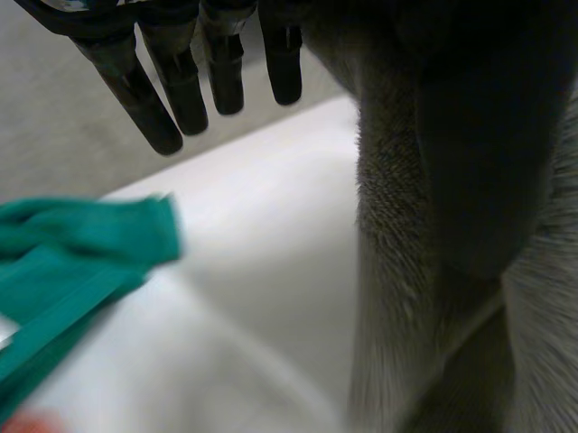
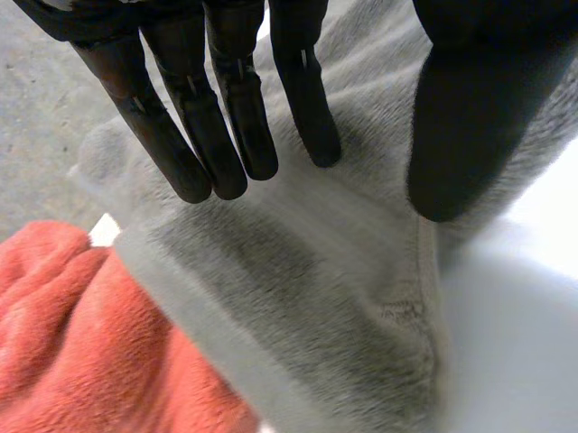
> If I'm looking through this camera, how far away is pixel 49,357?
Approx. 5.9 inches
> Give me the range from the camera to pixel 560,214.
Approx. 4.6 inches
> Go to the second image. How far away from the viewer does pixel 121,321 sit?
Approx. 5.9 inches
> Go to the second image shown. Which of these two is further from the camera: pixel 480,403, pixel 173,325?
Pixel 173,325
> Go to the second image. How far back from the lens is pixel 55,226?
Approx. 9.8 inches
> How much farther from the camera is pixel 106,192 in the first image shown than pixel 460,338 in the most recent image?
20.5 inches
